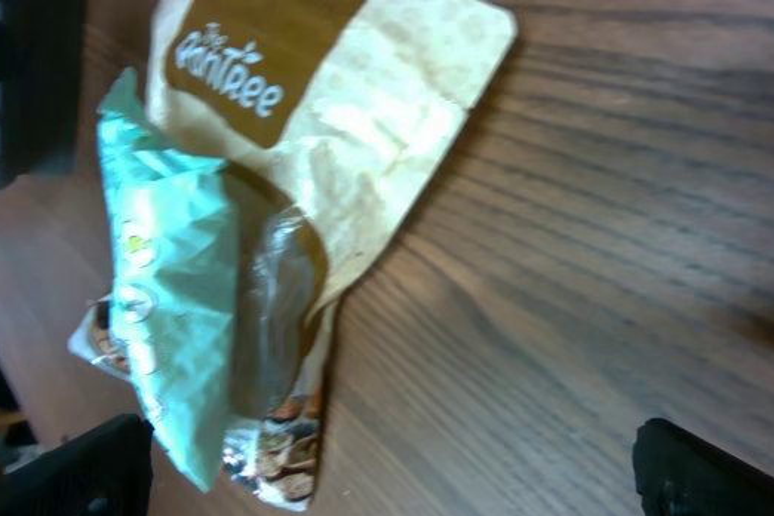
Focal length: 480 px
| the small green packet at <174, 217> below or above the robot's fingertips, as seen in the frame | above |
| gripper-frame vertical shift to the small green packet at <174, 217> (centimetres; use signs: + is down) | -3.1 |
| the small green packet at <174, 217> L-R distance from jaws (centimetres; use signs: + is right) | -5.9 |
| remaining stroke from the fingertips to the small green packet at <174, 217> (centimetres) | 4.5 |
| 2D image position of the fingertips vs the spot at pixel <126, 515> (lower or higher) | higher |
